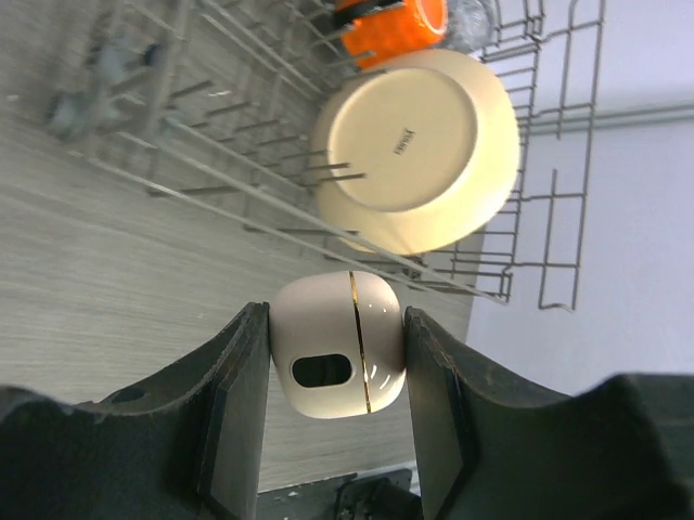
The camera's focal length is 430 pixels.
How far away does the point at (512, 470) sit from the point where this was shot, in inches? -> 2.2 in.
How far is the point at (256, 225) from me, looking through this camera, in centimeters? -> 38.8 cm.
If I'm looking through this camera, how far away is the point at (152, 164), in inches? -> 13.3 in.
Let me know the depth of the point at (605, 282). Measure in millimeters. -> 795 mm.
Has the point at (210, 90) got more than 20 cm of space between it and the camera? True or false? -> True.
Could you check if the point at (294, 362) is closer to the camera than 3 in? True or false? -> False.
